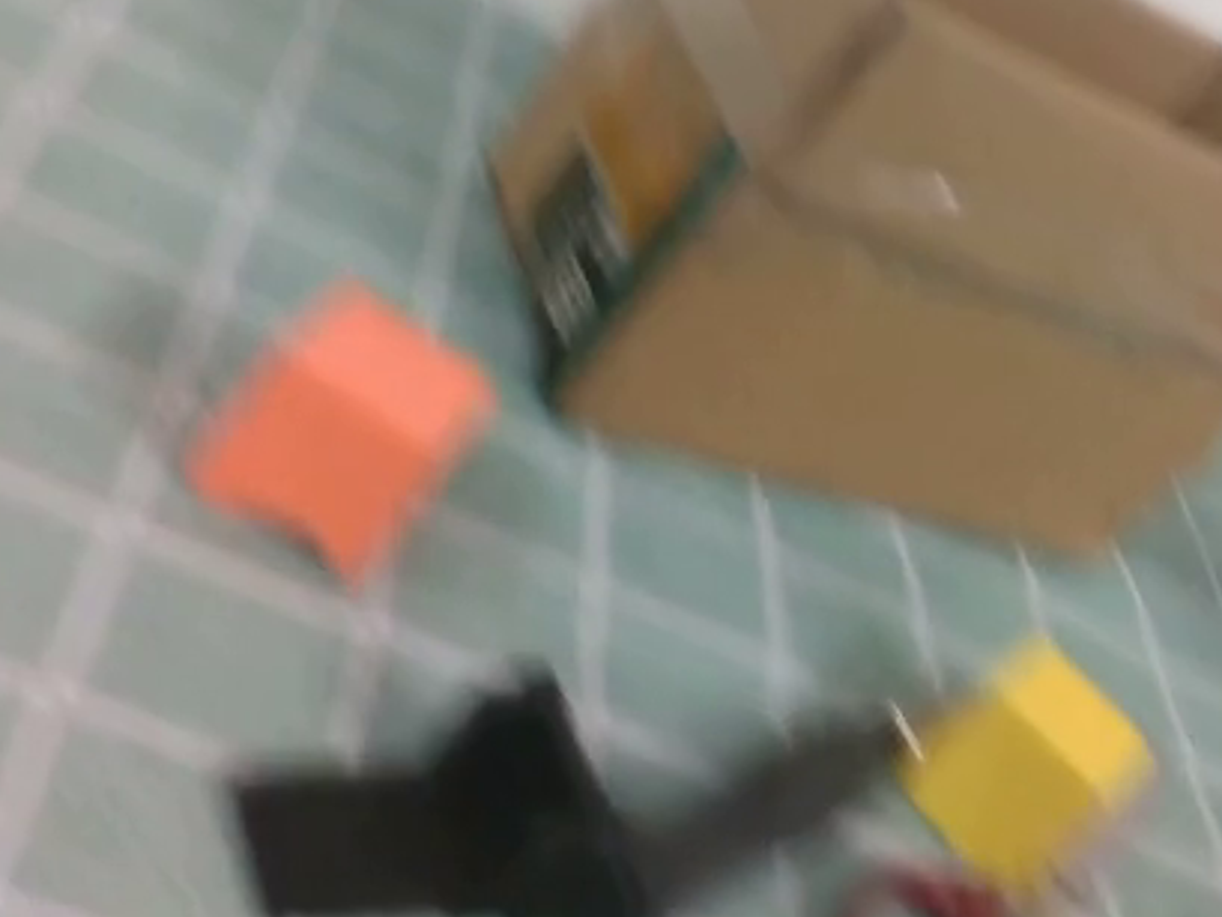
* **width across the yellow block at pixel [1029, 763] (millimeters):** 49
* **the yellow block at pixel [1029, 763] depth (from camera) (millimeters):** 393
